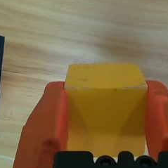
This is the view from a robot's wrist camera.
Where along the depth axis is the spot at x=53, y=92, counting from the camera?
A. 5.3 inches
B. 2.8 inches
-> A.
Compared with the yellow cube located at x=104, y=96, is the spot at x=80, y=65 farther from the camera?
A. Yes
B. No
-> A.
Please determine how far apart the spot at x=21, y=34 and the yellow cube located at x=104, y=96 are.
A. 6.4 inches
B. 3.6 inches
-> A.
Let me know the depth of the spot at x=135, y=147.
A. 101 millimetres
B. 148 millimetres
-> B.
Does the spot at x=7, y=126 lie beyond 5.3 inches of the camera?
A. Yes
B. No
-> A.
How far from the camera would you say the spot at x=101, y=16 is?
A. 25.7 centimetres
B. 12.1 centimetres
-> A.
